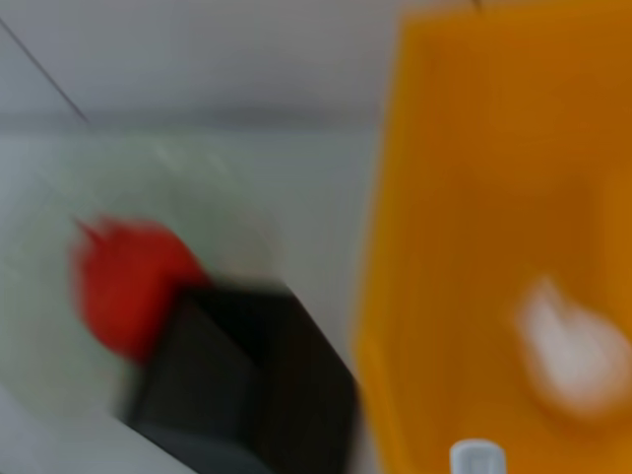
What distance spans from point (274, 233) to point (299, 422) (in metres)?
0.200

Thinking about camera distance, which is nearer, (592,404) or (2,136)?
(592,404)

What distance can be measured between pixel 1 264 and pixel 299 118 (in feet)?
0.948

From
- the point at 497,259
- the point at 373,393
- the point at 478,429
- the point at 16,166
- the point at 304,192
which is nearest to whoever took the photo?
the point at 373,393

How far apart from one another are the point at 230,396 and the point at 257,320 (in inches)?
1.50

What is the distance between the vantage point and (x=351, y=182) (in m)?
0.472

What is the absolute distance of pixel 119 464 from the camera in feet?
1.351

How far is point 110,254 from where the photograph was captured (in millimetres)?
428

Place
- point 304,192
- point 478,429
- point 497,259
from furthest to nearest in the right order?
point 304,192
point 497,259
point 478,429

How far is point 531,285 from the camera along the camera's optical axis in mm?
363

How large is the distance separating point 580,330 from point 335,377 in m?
0.125

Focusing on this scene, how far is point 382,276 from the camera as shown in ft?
0.861

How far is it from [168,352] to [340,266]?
16.0cm

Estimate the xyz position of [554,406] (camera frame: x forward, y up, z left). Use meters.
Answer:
(0.306, -0.084, -0.118)

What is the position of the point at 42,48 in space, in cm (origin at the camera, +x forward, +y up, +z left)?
(55.4, 16.7, 24.2)

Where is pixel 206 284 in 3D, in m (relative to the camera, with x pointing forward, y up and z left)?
(0.313, -0.024, 0.055)

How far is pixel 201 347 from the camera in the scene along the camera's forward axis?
304 millimetres

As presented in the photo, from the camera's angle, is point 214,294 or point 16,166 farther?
point 16,166

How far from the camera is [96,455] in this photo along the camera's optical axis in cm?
42.3

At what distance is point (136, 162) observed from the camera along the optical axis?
22.53 inches

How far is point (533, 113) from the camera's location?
1.151 feet

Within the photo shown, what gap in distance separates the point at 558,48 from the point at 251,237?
0.254 metres
